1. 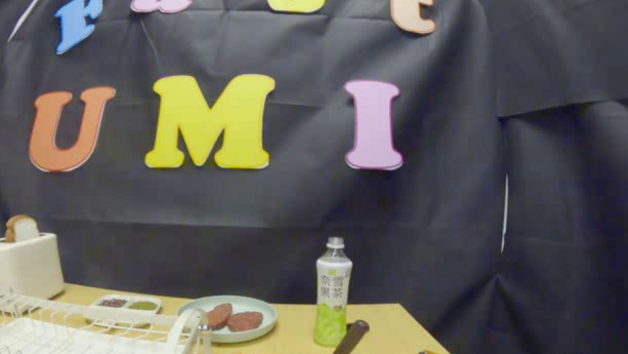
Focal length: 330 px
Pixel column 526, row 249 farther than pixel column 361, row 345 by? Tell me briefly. Roughly 0.262 m farther from the camera.
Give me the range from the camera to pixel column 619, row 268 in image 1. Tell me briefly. Around 0.461 m.
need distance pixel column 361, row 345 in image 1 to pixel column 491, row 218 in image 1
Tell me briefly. Around 0.632 m, point to point.
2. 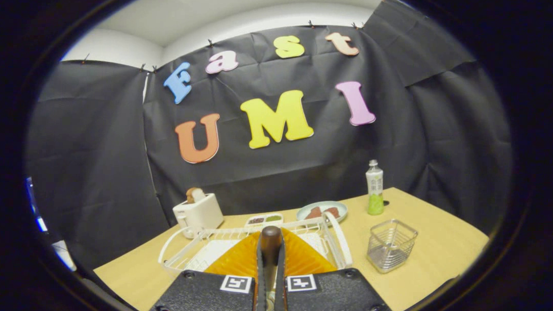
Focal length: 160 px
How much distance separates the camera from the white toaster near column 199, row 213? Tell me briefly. Close to 0.518 m.
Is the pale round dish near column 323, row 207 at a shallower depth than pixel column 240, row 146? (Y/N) Y.
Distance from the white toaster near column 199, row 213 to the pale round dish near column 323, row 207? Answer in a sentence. They're about 0.507 m apart.
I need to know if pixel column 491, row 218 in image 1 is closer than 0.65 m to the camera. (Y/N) N.
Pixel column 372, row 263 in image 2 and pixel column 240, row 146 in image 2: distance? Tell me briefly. Straight line: 0.847 m.
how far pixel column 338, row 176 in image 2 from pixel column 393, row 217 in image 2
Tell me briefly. Somewhere around 0.455 m.
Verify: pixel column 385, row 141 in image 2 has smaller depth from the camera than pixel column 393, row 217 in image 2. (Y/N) N.
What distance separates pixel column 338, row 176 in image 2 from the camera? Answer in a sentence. I'd say 0.835 m.
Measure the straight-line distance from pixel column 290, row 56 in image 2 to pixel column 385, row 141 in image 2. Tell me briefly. Around 0.821 m, point to point.
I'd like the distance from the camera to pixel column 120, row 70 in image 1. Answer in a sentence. Its depth is about 0.857 m.
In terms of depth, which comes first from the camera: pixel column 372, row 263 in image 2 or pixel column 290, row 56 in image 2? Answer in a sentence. Pixel column 372, row 263 in image 2 sits closer.
